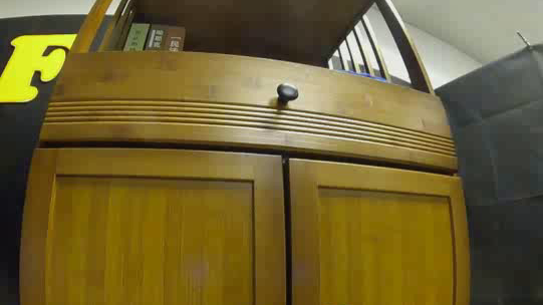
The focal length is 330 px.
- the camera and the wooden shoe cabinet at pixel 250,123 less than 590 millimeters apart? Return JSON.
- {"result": true}
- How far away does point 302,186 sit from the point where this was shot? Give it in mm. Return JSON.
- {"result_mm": 353}
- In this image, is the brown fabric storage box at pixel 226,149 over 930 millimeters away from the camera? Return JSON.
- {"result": null}
